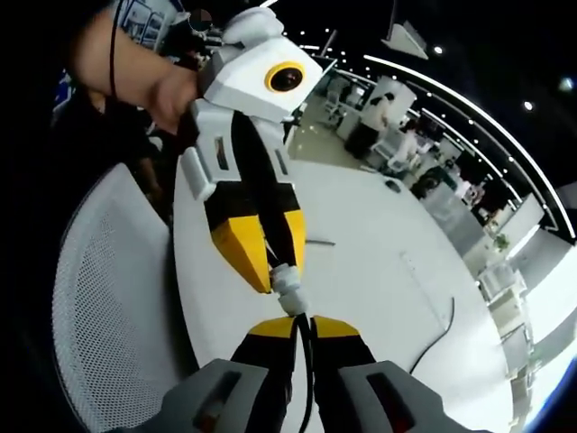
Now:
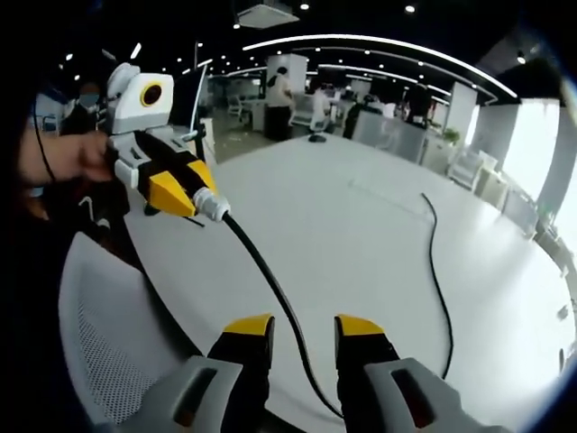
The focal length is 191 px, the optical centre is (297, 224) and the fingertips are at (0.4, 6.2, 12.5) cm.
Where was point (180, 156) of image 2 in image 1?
[280, 188]
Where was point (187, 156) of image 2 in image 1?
[288, 194]
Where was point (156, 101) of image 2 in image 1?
[286, 91]
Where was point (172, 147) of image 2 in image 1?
[275, 169]
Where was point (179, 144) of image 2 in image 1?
[284, 166]
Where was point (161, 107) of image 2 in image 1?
[287, 102]
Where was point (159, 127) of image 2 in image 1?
[269, 122]
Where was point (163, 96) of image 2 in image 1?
[298, 89]
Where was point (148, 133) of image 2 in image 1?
[252, 124]
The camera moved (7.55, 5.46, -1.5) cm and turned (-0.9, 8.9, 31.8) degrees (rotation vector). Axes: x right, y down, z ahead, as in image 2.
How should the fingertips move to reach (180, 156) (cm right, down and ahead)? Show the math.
Same point in image 1: (280, 188)
Lens distortion: too large to triangulate
Depth ≈ 15.4 cm
Right of the camera ≈ -11.5 cm
Down from the camera ≈ -6.7 cm
Offset = (right, down, depth) − fingertips = (-11.5, -6.7, 15.4) − (0.4, 6.2, 12.5) = (-11.9, -12.9, 2.9) cm
Between the fingers? no
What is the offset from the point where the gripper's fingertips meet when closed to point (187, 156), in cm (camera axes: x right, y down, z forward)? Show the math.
Same point in image 1: (288, 194)
Lens distortion: too large to triangulate
Depth ≈ 16.1 cm
Right of the camera ≈ -11.0 cm
Down from the camera ≈ -6.8 cm
Offset = (right, down, depth) − fingertips = (-11.0, -6.8, 16.1) − (0.4, 6.2, 12.5) = (-11.4, -13.0, 3.6) cm
Between the fingers? no
